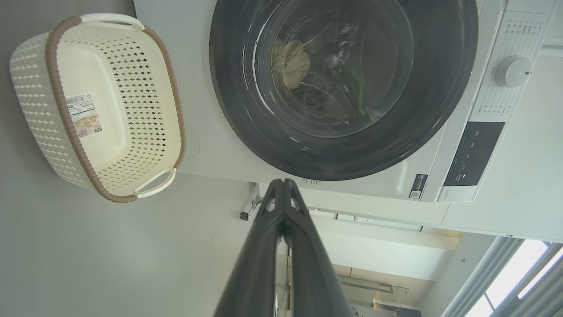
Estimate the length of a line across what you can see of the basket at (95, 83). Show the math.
Physical size: about 27.0 cm
Opposite edges: (73, 16), (134, 200)
Apparent size = sqrt((134 - 73)^2 + (200 - 16)^2) = 194 px
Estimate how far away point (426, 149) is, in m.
0.44
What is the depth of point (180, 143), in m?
0.48
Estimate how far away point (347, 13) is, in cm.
40.6
